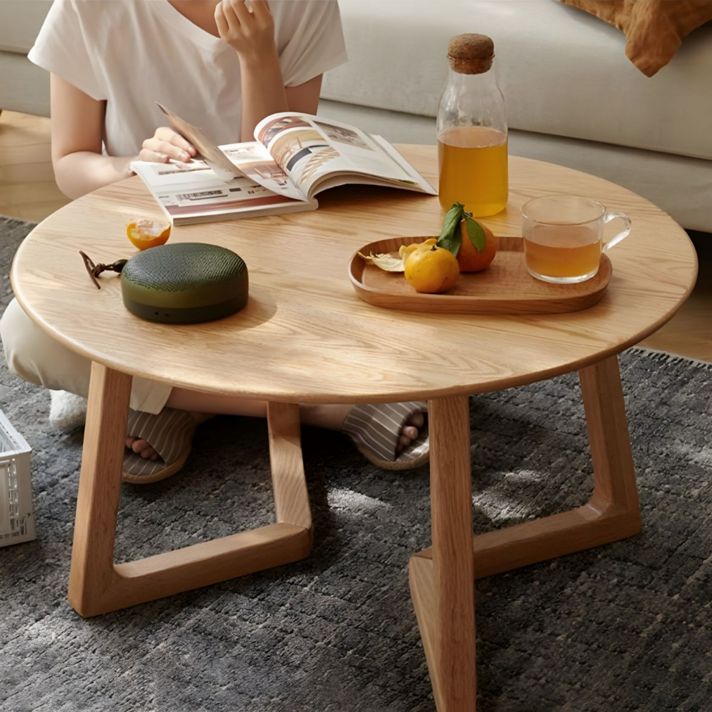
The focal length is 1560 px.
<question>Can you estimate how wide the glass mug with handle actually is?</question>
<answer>Just about 0.12 meters.</answer>
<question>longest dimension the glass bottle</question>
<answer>That's around 0.22 meters.</answer>
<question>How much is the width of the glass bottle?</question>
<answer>Around 0.08 meters across.</answer>
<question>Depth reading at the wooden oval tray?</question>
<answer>1.78 meters, roughly.</answer>
